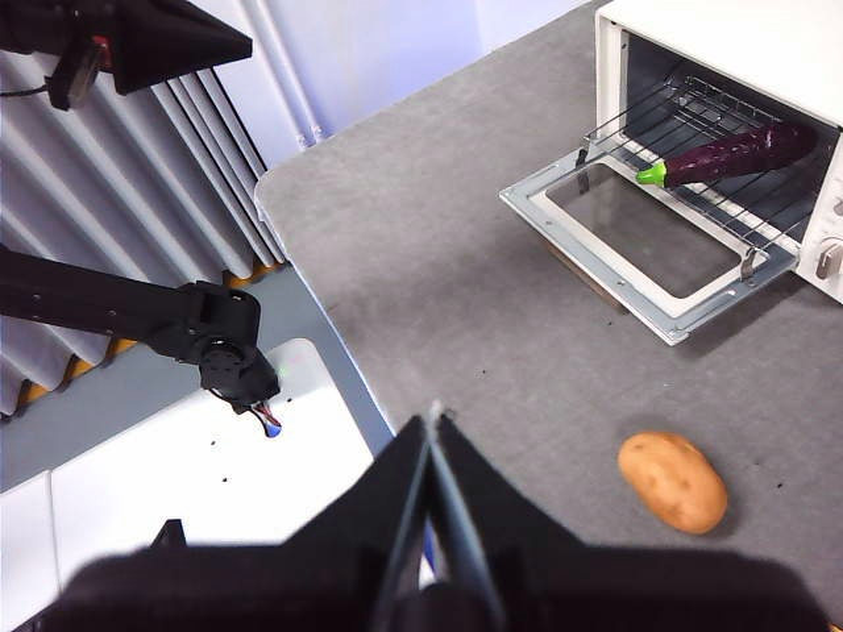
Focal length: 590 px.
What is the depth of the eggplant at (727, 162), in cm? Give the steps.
True size ≈ 3.8 cm
Edges: (722, 139), (730, 176)
Apparent size = √((730 - 722)² + (176 - 139)²) = 38 px
Depth = focal length × true size / apparent size = 590 × 3.8 / 38 = 59.0 cm
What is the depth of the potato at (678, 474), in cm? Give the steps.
True size ≈ 6.1 cm
Edges: (647, 506), (700, 453)
Apparent size = √((700 - 647)² + (506 - 453)²) = 75 px
Depth = focal length × true size / apparent size = 590 × 6.1 / 75 = 48.0 cm
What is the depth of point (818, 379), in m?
0.551
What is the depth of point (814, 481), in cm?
49.9
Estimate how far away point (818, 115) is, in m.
0.473
